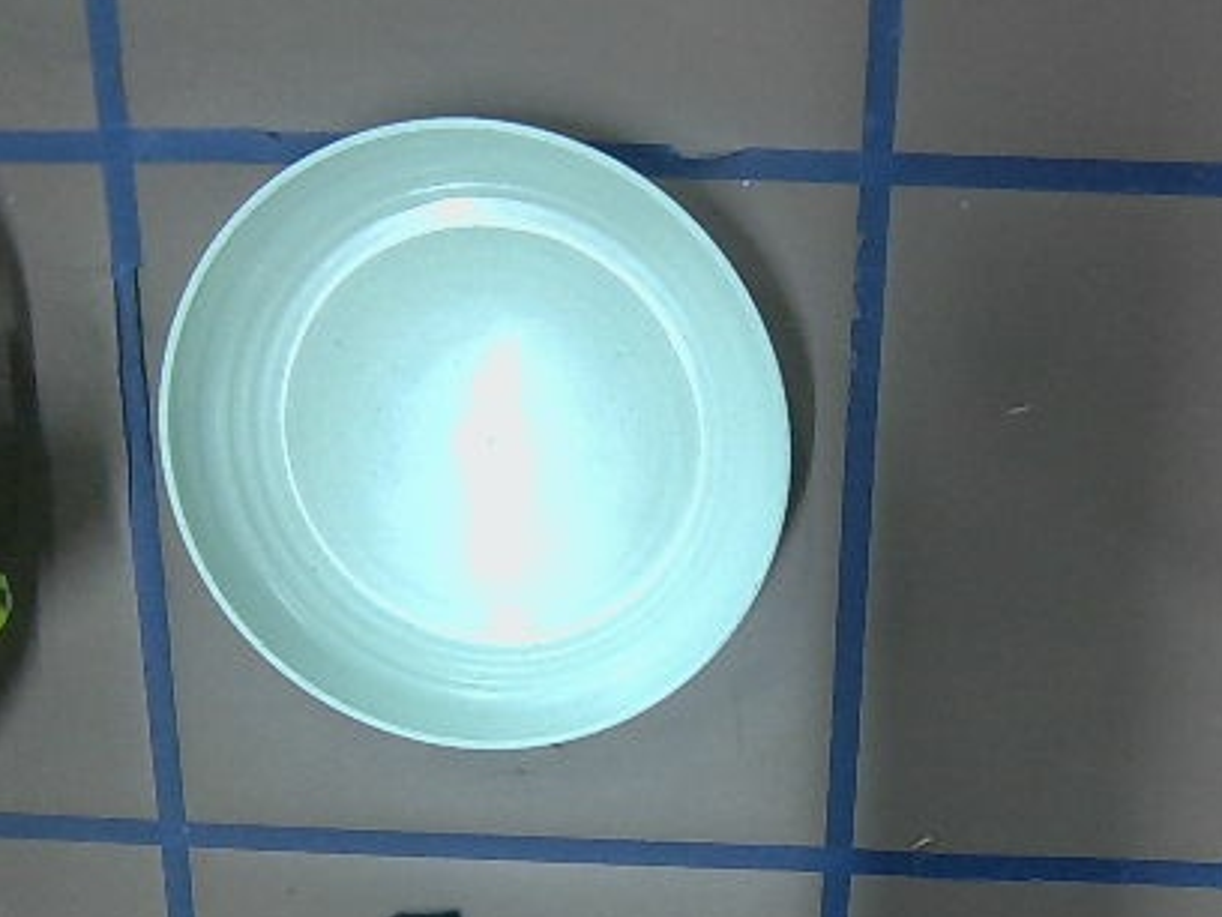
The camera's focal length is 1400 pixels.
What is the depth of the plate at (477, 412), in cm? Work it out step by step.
Physical size ≈ 19.6 cm
Opposite edges: (474, 121), (474, 747)
Apparent size = 747 - 121 = 626 px
Depth = focal length · physical size / apparent size = 1400 · 19.6 / 626 = 43.8 cm
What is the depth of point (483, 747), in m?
0.457
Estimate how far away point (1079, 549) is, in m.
0.465
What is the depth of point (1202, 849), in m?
0.495
